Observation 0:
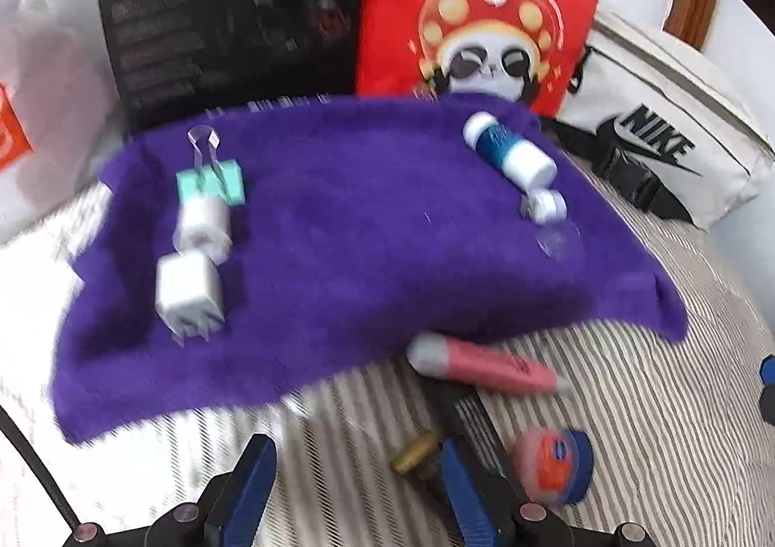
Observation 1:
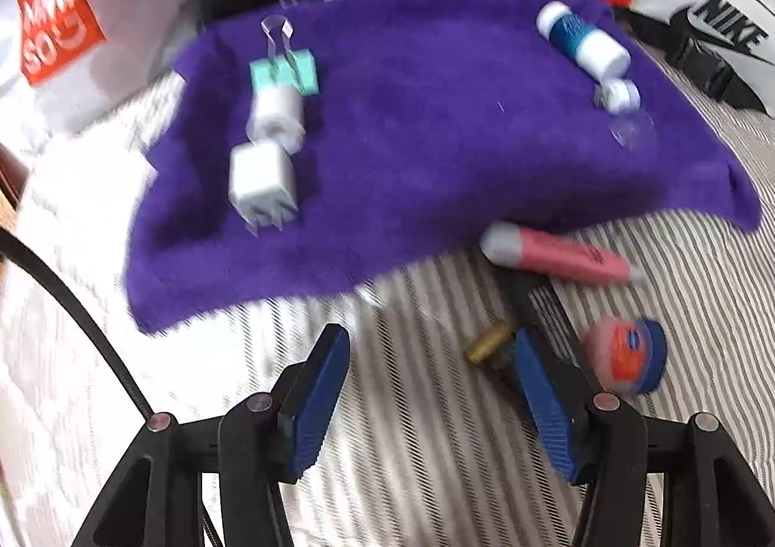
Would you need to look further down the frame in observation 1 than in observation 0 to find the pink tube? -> No.
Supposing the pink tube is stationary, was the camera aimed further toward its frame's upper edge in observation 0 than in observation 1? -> Yes.
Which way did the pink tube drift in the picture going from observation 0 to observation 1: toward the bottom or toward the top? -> Toward the top.
